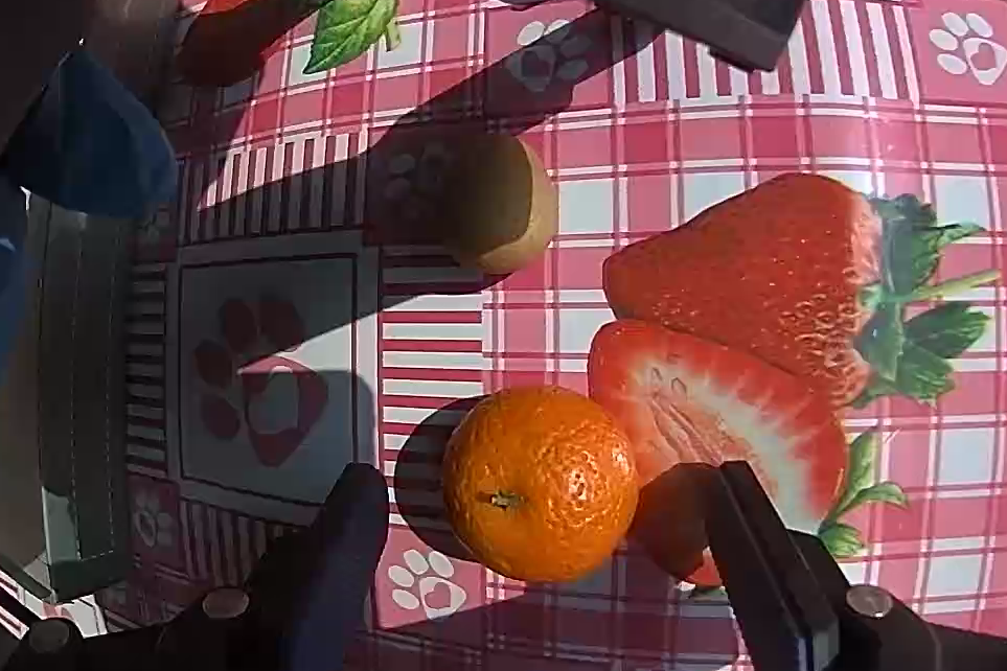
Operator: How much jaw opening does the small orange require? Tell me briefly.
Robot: Something like 1.4 inches.
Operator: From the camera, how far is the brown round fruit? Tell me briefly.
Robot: Looks like 4.7 inches.
